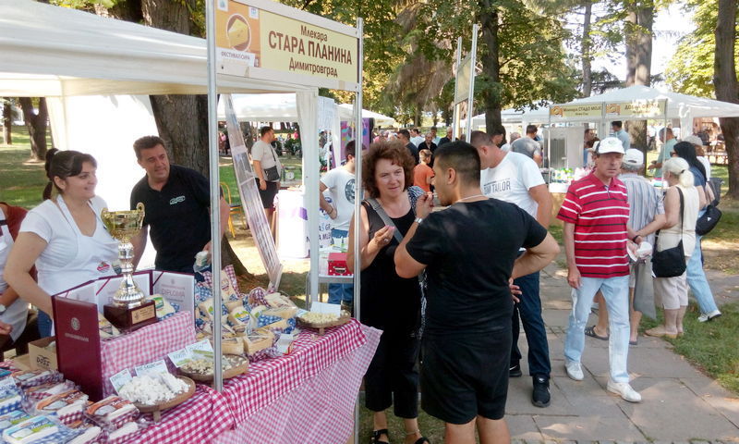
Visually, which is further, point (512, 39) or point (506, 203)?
point (512, 39)

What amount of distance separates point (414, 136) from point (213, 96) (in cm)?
1954

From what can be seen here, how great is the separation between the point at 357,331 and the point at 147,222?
179 centimetres

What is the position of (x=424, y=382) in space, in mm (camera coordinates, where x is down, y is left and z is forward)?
(761, -261, 2596)

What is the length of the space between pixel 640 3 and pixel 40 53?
13.6 meters

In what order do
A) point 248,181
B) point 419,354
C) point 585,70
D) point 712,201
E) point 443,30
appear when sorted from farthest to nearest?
1. point 585,70
2. point 443,30
3. point 712,201
4. point 248,181
5. point 419,354

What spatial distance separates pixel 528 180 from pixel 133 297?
112 inches

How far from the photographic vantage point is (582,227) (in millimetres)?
3975

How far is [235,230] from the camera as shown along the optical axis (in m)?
10.7

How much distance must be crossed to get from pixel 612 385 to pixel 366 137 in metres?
16.8

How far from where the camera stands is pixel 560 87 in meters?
13.0

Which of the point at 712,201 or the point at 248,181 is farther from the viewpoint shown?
the point at 712,201

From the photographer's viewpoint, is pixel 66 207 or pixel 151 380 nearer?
pixel 151 380

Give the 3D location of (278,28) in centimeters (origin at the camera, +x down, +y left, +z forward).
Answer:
(-84, 40, 238)

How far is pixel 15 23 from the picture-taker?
210 centimetres

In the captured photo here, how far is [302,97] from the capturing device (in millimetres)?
3773

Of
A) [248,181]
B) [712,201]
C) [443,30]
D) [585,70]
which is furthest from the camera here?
[585,70]

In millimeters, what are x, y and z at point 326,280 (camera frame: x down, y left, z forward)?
(434, 318, 4047)

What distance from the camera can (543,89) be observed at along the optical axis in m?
13.1

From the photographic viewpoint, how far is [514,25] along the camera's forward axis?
1233 centimetres

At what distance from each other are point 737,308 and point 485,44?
774cm

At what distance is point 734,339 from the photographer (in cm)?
520

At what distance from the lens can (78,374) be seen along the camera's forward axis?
6.81 feet
